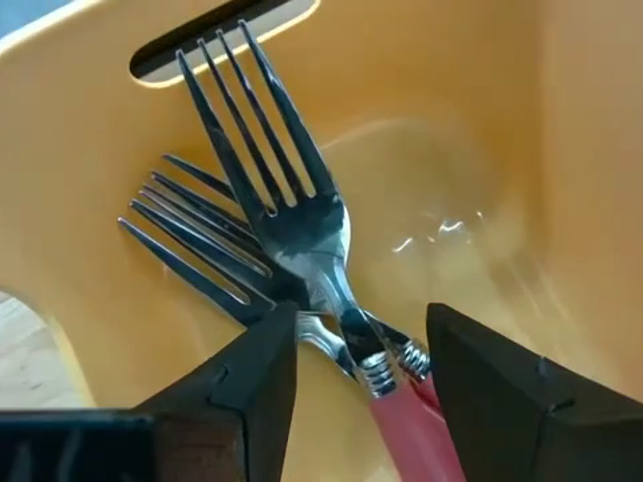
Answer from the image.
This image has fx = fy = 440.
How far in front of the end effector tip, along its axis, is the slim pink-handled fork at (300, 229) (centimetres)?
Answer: 1.1
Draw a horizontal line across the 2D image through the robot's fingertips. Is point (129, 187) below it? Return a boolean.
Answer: false
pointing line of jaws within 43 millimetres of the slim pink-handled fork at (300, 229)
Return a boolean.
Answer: true
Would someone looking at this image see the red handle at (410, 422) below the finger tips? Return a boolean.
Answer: true
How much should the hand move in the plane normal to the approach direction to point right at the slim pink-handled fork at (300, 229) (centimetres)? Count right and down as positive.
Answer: [-1.6, -2.1]
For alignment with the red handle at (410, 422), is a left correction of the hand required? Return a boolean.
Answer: false
